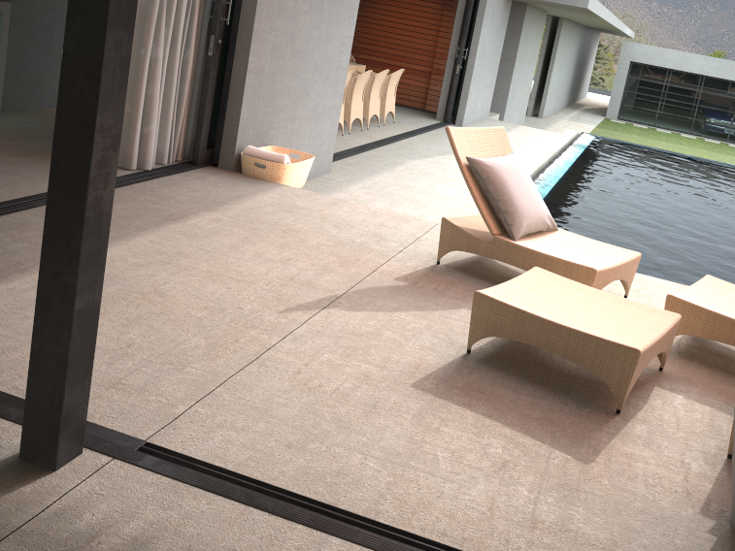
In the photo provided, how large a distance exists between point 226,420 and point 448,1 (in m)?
16.6

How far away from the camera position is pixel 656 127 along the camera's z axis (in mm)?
29414

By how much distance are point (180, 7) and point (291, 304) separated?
2874 mm

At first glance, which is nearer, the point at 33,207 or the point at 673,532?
the point at 673,532

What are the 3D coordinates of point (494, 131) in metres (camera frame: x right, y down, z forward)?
(0.82, -0.93, 5.44)

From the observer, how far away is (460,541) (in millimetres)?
2572

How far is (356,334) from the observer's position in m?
3.93

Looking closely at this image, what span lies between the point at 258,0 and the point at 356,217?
1829 millimetres

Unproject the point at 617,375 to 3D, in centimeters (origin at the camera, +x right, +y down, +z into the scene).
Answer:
(103, 41, 355)

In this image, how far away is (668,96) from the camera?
2906 cm

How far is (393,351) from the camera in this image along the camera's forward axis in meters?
3.81

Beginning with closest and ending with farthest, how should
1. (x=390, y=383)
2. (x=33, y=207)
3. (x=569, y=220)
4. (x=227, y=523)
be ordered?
(x=227, y=523), (x=390, y=383), (x=33, y=207), (x=569, y=220)

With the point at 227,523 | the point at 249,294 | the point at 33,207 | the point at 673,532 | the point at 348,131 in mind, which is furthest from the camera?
the point at 348,131

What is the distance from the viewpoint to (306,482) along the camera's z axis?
8.97ft

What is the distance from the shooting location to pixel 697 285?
15.3ft

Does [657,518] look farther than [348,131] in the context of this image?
No

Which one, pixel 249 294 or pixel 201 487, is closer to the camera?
pixel 201 487

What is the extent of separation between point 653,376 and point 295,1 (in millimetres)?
4352

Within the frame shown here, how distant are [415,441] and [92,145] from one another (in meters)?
1.52

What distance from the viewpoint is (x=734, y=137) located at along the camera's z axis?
28689 mm

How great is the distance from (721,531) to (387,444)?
3.70 feet

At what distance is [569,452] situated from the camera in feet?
10.5

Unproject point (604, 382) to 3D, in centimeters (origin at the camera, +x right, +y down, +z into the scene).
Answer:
(106, 48, 388)
